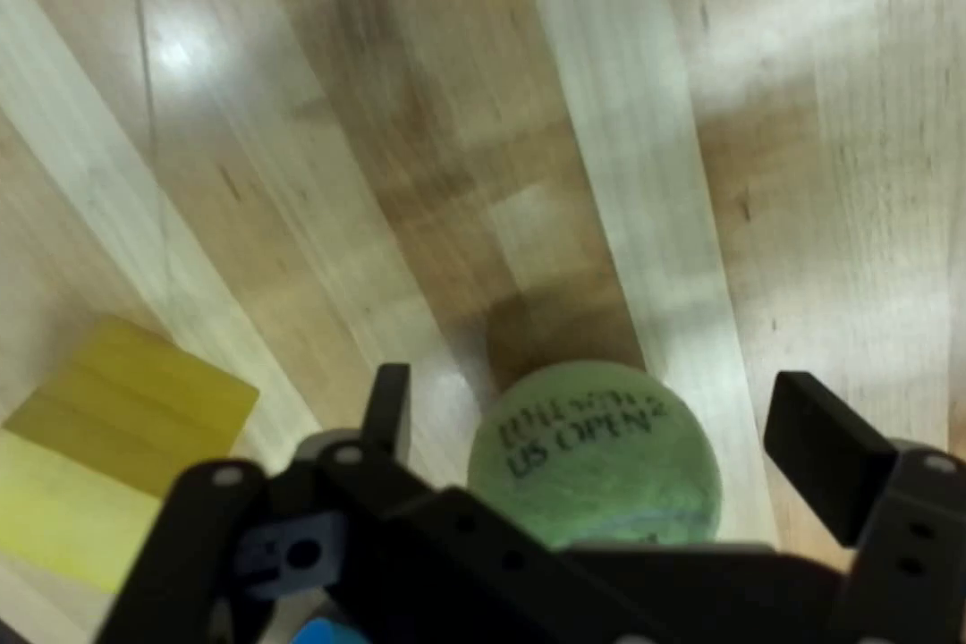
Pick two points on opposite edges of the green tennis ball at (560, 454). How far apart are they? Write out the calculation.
Real size ~ 5.9 cm
Edge pixels: (470, 458), (710, 449)
Size in pixels = sqrt((710 - 470)**2 + (458 - 449)**2) = 240 px
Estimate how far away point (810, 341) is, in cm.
18.7
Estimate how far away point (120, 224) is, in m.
0.185
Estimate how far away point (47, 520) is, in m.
0.171
